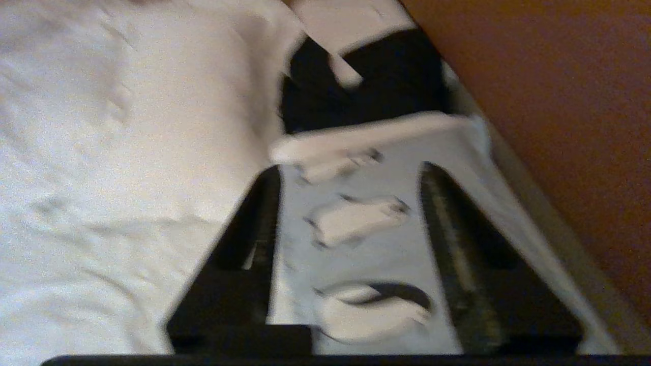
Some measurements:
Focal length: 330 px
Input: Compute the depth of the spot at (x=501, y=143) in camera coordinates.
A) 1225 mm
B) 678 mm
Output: B
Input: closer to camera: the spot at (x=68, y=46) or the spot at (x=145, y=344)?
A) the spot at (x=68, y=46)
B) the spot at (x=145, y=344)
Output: B
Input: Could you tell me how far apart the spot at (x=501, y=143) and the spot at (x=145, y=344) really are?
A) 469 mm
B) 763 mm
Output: B
